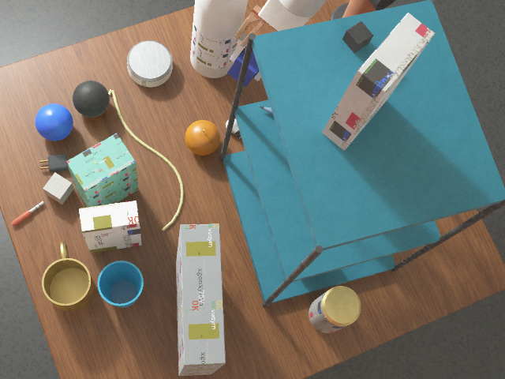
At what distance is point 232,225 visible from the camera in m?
1.37

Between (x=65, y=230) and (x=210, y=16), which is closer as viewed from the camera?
(x=210, y=16)

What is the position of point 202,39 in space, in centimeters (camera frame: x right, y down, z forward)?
(-8.8, -26.5, 131.7)

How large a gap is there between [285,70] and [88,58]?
0.61 metres

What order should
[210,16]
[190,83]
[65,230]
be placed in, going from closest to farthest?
[210,16] → [65,230] → [190,83]

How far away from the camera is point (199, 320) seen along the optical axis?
102.1 centimetres

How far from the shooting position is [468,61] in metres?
2.31

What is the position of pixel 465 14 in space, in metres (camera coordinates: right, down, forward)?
(0.669, -0.550, 2.353)

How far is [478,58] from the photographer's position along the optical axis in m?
2.31

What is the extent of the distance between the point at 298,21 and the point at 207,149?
312 millimetres

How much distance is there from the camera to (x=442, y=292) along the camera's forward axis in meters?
1.38

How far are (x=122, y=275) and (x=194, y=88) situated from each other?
39.1 centimetres

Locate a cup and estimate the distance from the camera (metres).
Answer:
(120,283), 1.312 metres

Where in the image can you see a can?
(149, 63)

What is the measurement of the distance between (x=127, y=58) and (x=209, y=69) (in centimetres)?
15.5

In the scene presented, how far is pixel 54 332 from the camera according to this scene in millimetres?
1279

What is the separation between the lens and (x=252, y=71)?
126.6 cm

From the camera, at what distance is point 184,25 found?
1.47 metres

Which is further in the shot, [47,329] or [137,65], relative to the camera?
[137,65]
